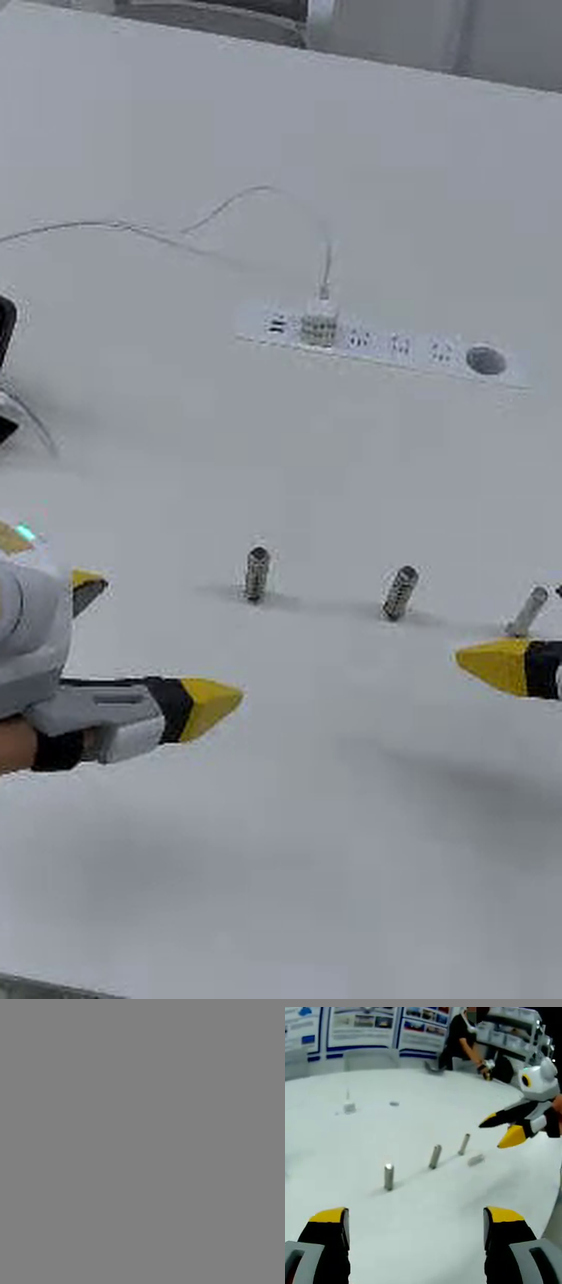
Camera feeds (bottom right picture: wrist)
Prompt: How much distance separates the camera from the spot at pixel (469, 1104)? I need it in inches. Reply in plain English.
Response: Somewhere near 27.5 inches.

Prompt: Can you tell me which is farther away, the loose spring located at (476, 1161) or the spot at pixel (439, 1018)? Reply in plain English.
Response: The spot at pixel (439, 1018).

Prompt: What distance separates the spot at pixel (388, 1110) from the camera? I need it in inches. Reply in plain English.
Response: Roughly 20.1 inches from the viewpoint.

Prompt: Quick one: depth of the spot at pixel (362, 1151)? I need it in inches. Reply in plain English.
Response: It's roughly 13.3 inches from the lens.

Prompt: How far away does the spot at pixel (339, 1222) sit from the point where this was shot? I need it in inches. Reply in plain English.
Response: Maybe 3.1 inches.

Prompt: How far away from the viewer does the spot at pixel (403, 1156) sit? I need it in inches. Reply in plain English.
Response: 13.9 inches or so.

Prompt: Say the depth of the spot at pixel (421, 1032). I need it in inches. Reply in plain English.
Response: Roughly 79.9 inches.

